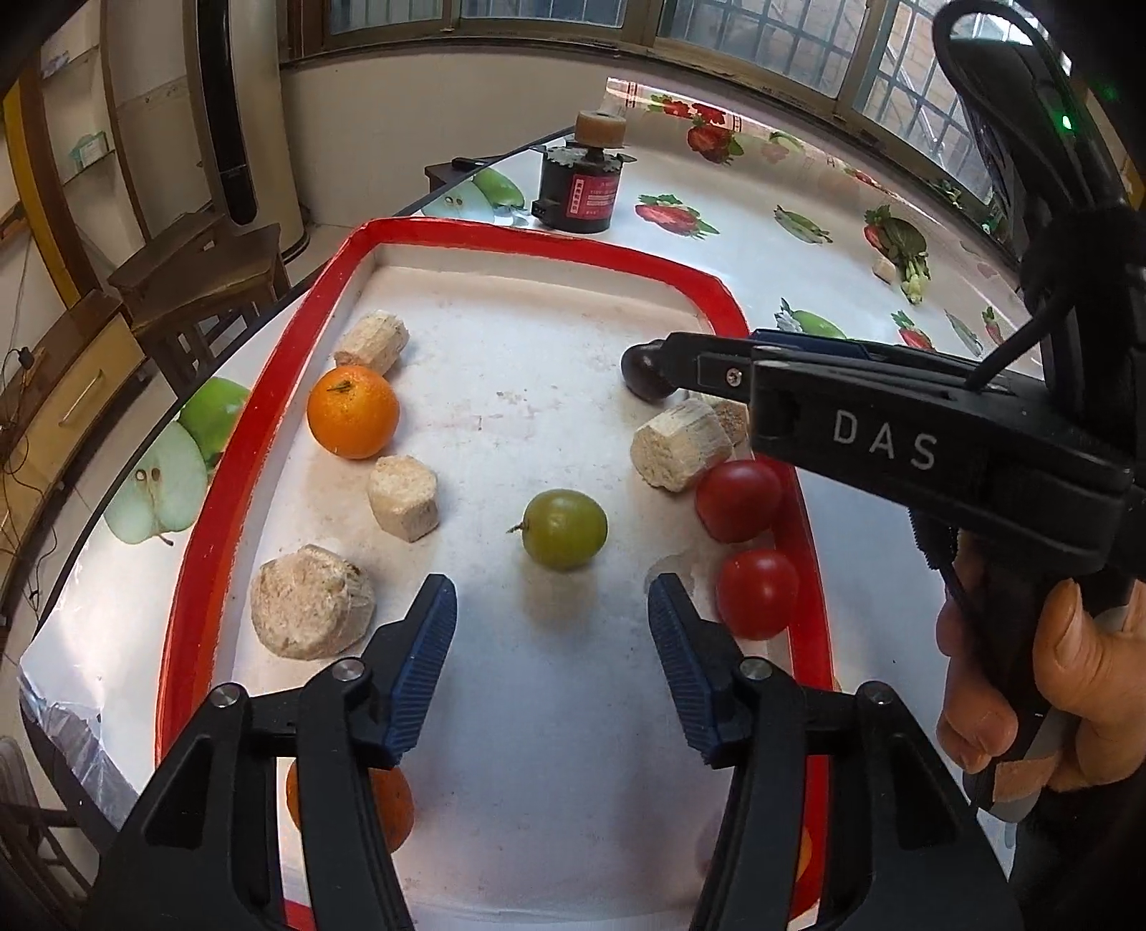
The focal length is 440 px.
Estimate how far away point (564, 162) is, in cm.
24.8
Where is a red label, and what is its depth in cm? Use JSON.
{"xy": [579, 193], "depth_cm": 26.2}
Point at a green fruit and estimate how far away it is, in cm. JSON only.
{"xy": [565, 530], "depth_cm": 13.6}
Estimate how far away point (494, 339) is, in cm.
20.1
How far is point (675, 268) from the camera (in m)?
0.222
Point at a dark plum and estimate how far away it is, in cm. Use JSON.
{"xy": [642, 373], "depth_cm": 18.5}
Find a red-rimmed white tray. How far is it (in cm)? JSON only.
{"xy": [286, 373], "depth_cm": 15.0}
